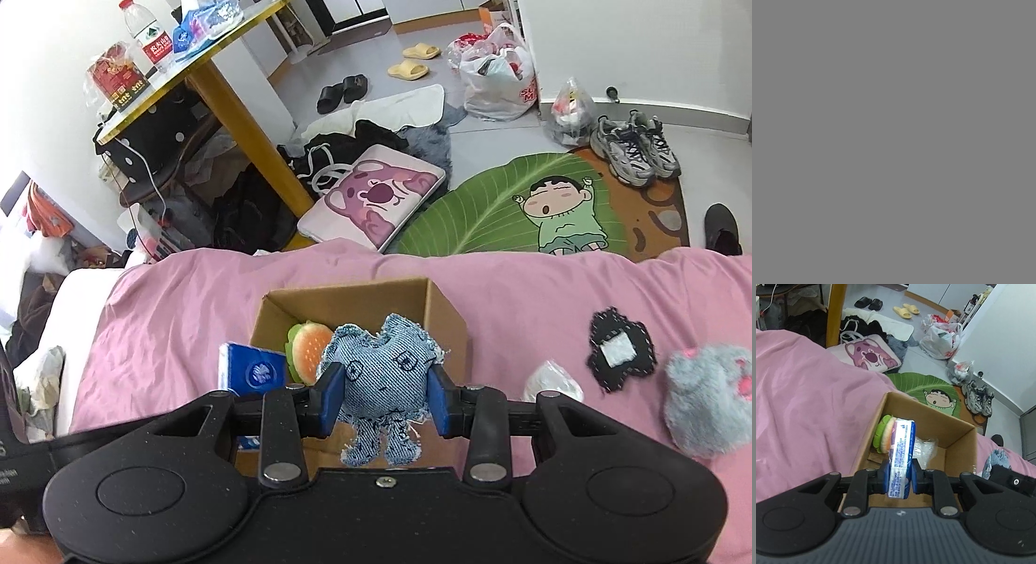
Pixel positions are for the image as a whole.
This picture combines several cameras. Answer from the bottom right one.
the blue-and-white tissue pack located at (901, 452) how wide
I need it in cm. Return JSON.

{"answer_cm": 1.9}

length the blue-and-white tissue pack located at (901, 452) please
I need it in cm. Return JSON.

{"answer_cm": 6.6}

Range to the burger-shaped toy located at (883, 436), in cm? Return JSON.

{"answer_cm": 24.7}

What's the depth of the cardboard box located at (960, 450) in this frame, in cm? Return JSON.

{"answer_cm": 27.0}

